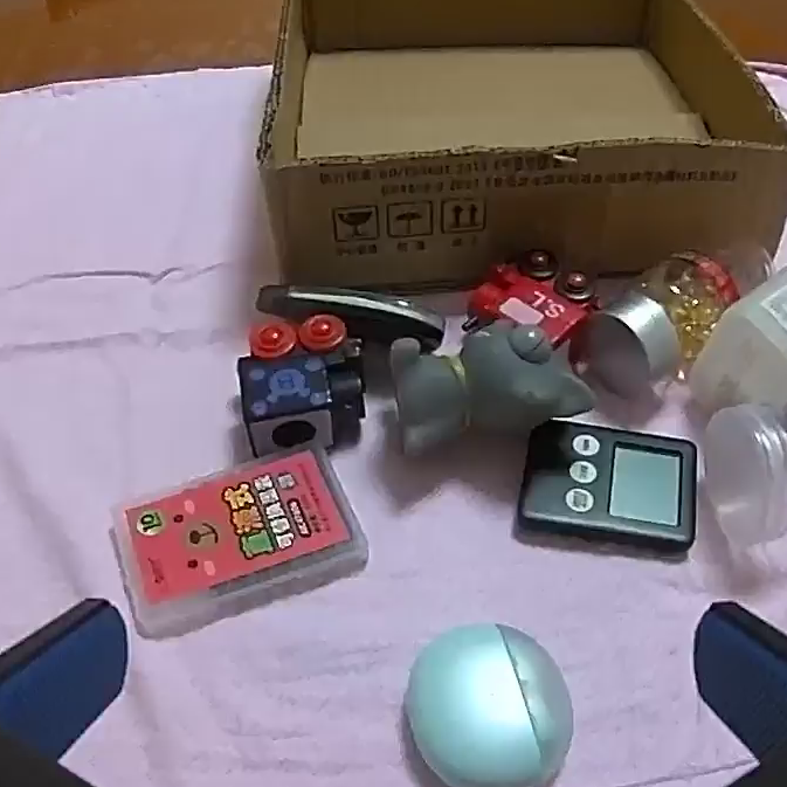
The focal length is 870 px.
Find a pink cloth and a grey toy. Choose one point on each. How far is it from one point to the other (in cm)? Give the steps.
Pink cloth: at (61, 331), depth ~ 39.7 cm
Grey toy: at (503, 379), depth ~ 31.7 cm
Offset across the image ~ 20.4 cm
Depth offset = 39.7 - 31.7 = 8.0 cm
Total distance = sqrt(offset across the image**2 + depth offset**2) = sqrt(20.4**2 + 8.0**2) = 21.9 cm
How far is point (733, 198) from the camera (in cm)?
38.0
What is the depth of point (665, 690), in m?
0.280
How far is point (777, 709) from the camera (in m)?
0.107
